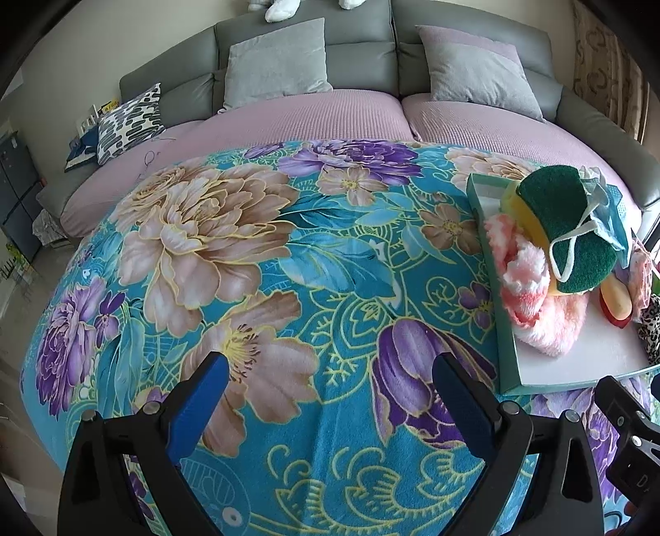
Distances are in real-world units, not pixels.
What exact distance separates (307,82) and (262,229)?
2.265 feet

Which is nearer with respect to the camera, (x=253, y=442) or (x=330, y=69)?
(x=253, y=442)

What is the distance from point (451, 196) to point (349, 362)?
0.715ft

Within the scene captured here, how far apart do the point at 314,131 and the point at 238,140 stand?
0.559ft

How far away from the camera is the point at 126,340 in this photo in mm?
190

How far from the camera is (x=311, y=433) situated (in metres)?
0.136

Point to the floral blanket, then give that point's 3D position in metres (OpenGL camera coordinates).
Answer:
(289, 256), at (-0.035, 0.025, -0.223)

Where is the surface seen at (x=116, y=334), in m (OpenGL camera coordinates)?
(-0.224, -0.053, -0.193)

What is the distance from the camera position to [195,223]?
0.276 m

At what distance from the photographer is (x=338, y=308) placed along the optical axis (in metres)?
0.190

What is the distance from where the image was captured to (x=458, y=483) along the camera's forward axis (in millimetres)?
102

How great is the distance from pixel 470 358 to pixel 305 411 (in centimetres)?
11.8

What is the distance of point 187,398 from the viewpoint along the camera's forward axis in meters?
0.074

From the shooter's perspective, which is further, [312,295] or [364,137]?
[364,137]

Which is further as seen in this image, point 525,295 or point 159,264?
point 159,264

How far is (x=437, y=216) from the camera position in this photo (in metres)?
0.235

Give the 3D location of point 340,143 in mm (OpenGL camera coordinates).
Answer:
(18, 225, -362)

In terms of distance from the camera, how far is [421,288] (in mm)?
190
